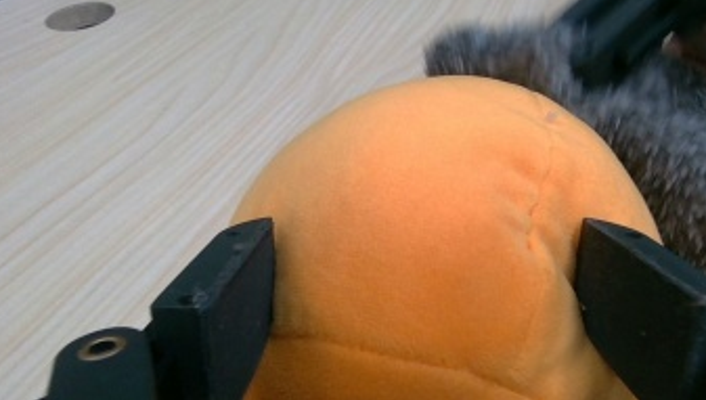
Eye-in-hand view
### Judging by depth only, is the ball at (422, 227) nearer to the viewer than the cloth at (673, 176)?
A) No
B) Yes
B) Yes

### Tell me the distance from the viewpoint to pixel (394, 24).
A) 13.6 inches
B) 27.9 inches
A) 13.6 inches

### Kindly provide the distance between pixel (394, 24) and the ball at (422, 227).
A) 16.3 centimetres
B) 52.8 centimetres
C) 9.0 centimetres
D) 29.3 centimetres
D) 29.3 centimetres

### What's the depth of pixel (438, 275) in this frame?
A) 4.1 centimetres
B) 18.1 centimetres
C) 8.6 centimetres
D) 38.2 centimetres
C) 8.6 centimetres

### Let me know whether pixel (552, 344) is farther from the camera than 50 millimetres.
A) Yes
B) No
A) Yes

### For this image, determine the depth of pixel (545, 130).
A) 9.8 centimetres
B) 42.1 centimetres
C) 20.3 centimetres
A) 9.8 centimetres

